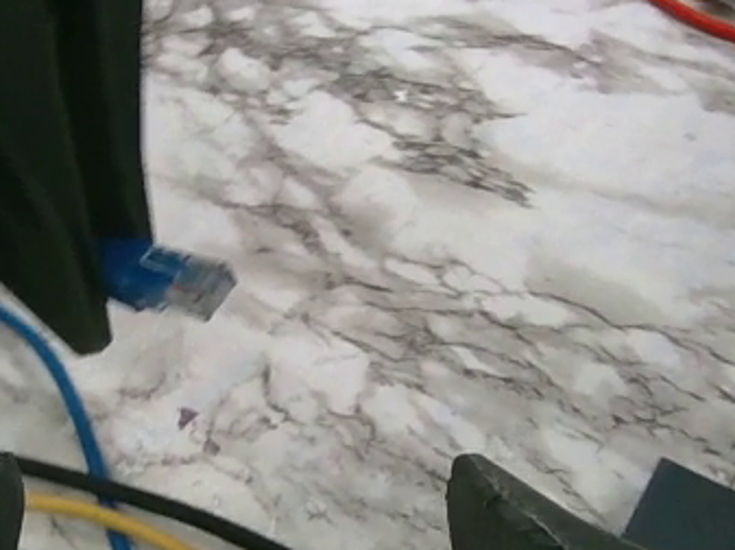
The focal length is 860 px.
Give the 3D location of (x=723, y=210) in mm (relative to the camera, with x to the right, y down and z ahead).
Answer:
(144, -25, 372)

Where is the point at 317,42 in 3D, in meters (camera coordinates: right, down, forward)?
(-0.027, -0.120, 0.458)

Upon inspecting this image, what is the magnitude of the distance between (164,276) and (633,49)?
0.34m

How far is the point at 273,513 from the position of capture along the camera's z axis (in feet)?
0.95

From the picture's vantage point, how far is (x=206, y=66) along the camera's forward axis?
0.45 m

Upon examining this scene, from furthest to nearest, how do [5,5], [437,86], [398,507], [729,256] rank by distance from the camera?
[437,86] → [729,256] → [398,507] → [5,5]

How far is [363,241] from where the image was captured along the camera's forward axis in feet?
1.21

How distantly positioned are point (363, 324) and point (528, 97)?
0.15 meters

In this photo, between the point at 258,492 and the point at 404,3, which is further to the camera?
the point at 404,3

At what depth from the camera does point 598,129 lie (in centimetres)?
40.7

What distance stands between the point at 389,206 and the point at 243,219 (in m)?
0.06

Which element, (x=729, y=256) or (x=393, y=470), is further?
(x=729, y=256)

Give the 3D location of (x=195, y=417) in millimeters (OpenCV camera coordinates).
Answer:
(-65, 54, 316)

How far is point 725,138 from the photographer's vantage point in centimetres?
40.0

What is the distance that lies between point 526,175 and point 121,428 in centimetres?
20.5

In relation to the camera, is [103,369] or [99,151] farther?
[103,369]

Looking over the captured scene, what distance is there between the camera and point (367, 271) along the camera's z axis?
0.36 m

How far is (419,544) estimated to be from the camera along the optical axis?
283 mm

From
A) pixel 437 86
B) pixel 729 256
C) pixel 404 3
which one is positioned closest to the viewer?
pixel 729 256

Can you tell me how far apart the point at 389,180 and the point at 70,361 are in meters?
0.16

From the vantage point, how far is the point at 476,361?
328mm

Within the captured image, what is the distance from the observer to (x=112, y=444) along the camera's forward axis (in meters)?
0.31

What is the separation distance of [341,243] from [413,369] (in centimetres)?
7.1
